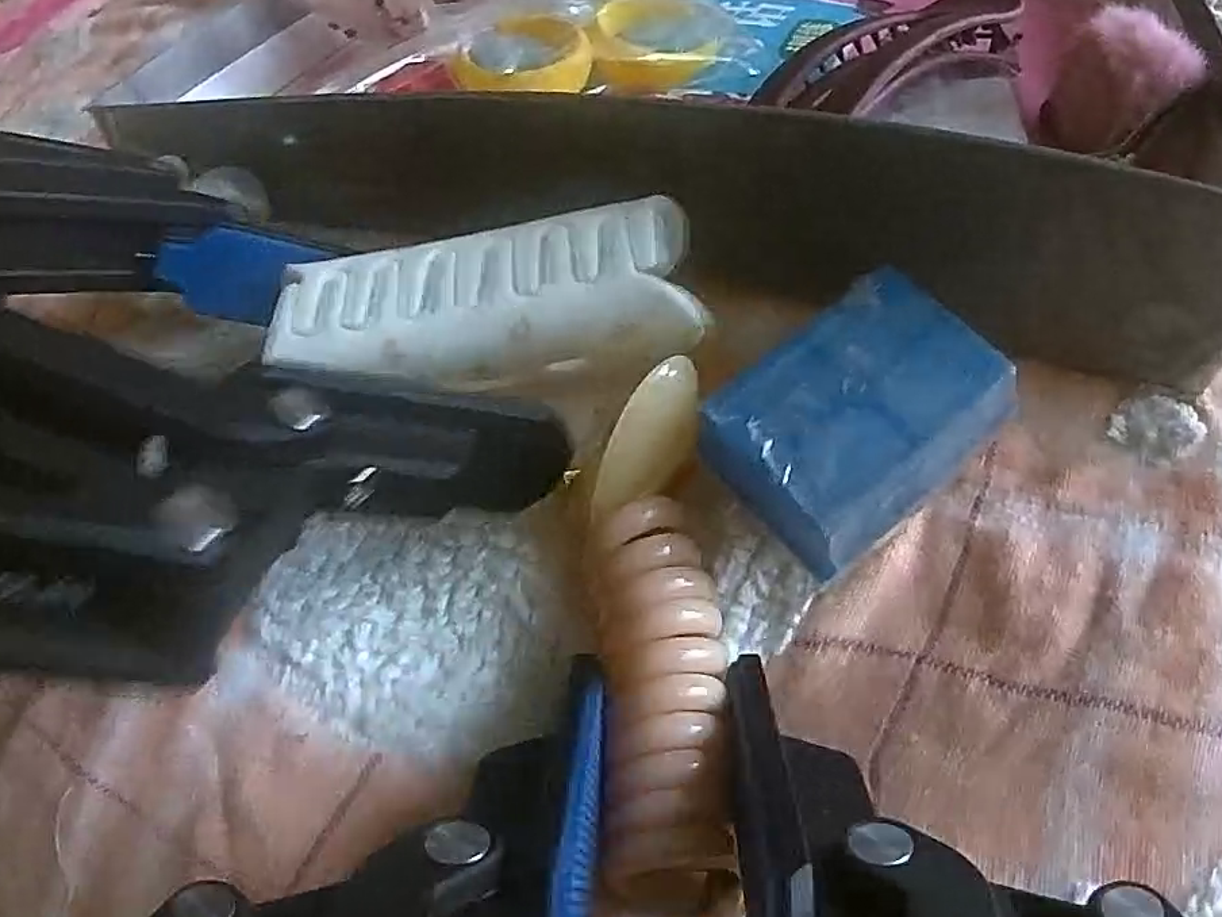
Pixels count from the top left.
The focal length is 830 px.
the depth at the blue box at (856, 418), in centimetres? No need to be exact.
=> 11
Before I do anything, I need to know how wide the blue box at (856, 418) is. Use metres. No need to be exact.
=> 0.03
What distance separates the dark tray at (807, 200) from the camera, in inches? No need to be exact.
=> 5
